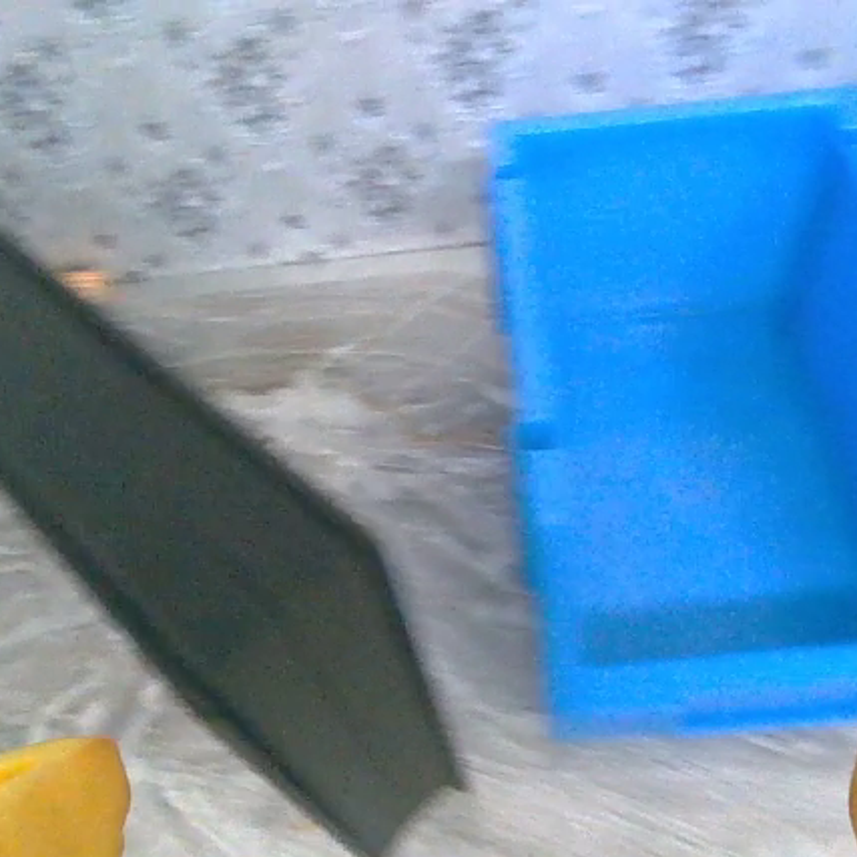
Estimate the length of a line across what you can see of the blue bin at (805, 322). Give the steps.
Physical size ≈ 24.9 cm
Edges: (792, 96), (853, 717)
Size in the image = √((853 - 792)² + (717 - 96)²) = 624 px
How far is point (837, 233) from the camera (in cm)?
32.0
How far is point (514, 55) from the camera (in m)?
0.396
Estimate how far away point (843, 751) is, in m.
0.283
